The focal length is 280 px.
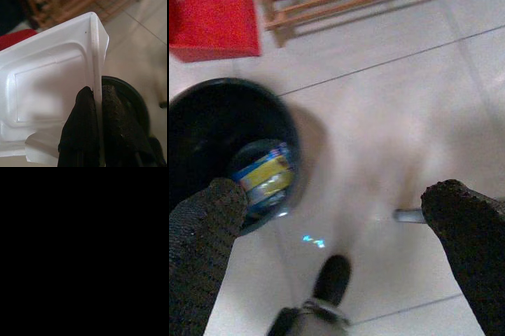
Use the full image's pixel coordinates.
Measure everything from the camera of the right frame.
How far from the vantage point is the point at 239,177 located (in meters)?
0.623

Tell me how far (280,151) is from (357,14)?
0.390 metres

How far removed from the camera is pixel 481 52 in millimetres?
684

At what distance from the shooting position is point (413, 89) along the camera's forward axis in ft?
2.206

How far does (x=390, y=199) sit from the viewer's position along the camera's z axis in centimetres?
64.7

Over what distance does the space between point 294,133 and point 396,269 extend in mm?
388

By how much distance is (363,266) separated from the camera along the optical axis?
63.1 cm

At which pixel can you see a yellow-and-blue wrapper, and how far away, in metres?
(263, 179), 0.618 metres

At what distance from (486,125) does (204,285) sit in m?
0.721

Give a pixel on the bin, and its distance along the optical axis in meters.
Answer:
(201, 140), 0.549 meters

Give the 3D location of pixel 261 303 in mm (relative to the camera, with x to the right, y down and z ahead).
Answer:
(-168, 303, 614)

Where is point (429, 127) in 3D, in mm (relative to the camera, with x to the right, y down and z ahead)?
(212, -95, 660)

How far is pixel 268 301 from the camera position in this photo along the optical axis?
0.617 meters

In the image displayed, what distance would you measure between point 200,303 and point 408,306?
2.072 ft

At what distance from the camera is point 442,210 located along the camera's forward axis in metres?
0.095

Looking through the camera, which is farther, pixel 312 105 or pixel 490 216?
pixel 312 105

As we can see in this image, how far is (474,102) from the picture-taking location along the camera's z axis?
668 mm

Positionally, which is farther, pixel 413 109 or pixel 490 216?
pixel 413 109
